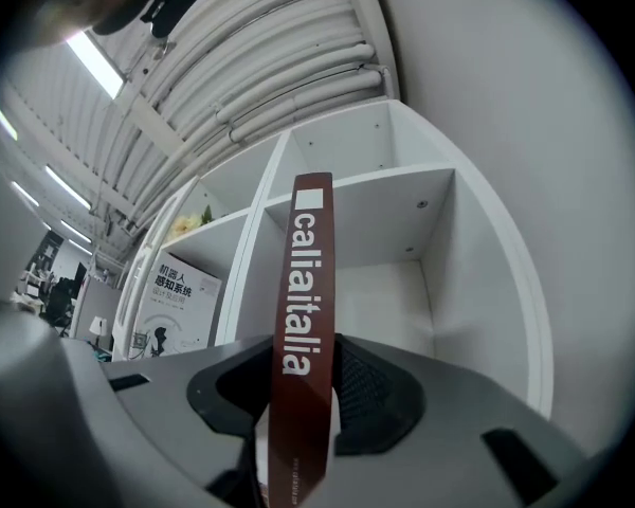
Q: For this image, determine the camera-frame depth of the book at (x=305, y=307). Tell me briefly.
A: 90 millimeters or so.
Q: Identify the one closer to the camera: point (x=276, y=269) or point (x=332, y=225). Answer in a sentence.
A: I'd say point (x=332, y=225).
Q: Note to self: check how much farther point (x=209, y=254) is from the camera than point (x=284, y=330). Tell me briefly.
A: About 268 millimeters further away.
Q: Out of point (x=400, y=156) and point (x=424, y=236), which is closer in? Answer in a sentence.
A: That would be point (x=424, y=236).
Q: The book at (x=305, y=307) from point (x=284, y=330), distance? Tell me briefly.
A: ~18 millimeters
